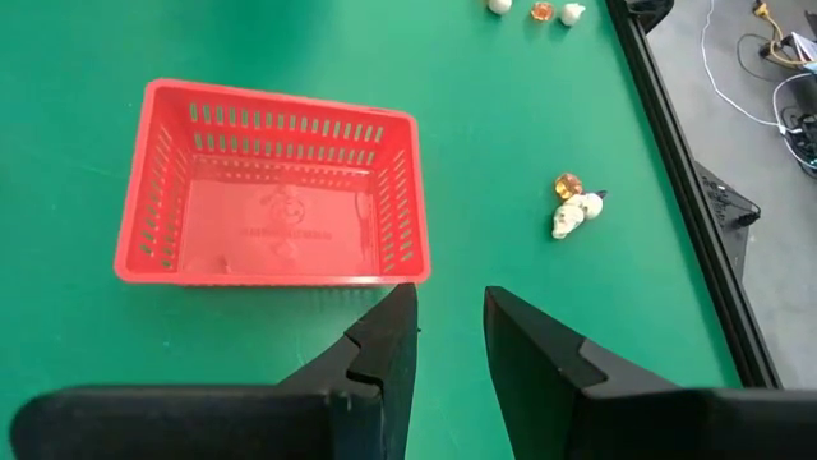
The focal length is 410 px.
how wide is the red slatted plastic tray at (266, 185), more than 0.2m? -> nope
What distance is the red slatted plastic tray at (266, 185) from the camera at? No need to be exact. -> 11in
